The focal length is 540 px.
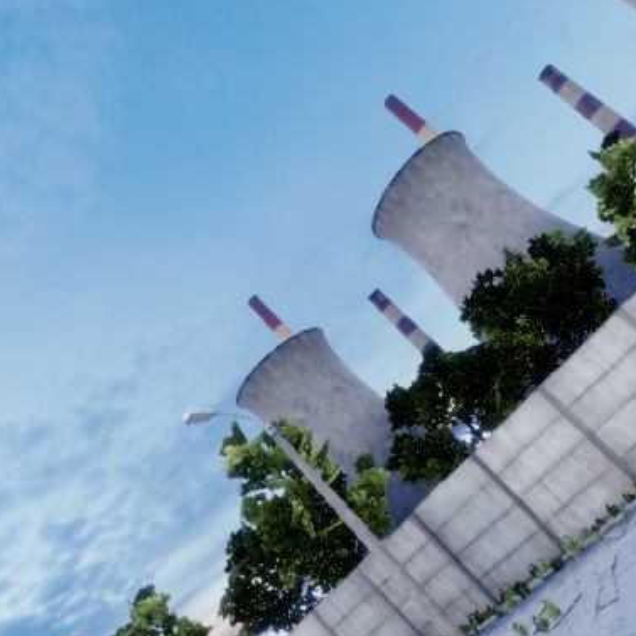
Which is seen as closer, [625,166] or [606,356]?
[606,356]

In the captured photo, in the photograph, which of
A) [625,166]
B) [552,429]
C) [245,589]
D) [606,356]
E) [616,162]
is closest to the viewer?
[606,356]

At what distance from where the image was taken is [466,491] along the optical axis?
15464mm

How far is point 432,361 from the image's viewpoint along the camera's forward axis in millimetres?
20710

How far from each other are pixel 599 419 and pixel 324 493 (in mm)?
8412

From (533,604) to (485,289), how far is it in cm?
1034

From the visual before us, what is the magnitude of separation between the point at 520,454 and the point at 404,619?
7125 mm

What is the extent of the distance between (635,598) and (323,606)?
12.3m

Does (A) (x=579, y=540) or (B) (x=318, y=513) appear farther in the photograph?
(B) (x=318, y=513)

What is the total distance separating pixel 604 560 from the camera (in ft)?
37.1

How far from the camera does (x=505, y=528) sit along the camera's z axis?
48.9ft

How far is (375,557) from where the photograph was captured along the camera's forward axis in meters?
17.1

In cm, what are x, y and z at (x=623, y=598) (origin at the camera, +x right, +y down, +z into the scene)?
(583, 535, 923)

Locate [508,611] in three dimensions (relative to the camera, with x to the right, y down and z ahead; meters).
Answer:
(5.31, 8.14, 13.84)

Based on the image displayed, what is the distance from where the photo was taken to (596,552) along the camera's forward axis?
39.7 ft

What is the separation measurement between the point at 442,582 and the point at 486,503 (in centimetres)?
310

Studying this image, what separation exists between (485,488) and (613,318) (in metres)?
6.13

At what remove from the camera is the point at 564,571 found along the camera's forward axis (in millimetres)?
12935

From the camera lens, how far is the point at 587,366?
1337 cm

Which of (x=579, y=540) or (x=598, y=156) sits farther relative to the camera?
(x=598, y=156)

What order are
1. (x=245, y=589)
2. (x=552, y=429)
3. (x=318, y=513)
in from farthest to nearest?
(x=245, y=589) > (x=318, y=513) > (x=552, y=429)

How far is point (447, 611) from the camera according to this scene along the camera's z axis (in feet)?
52.6

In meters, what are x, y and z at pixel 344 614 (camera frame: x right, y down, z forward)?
(1.06, 10.32, 18.18)
